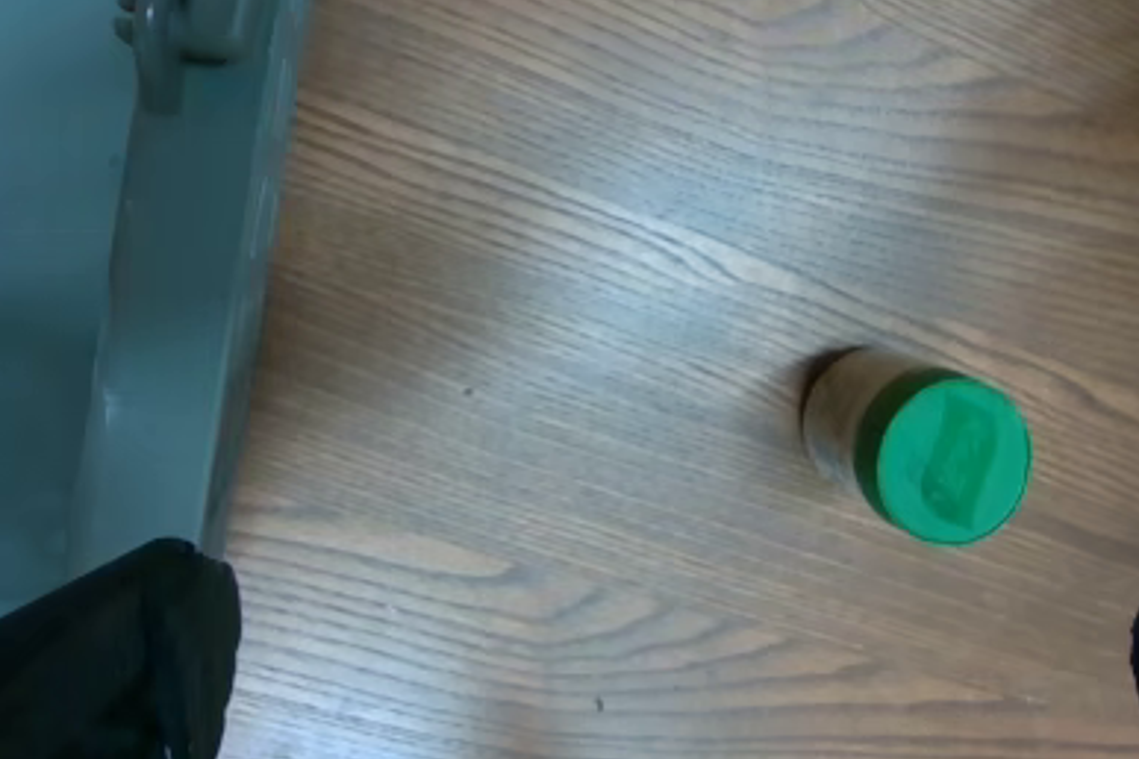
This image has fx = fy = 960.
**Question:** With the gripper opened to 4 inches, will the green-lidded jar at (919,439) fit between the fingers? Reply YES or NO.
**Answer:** YES

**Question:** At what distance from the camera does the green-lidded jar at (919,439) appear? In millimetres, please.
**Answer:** 361 millimetres

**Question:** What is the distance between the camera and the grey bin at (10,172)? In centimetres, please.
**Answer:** 35.9 centimetres

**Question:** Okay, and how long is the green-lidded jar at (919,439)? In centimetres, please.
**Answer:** 10.1 centimetres

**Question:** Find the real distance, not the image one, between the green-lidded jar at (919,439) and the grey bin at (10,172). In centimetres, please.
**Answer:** 35.9 centimetres

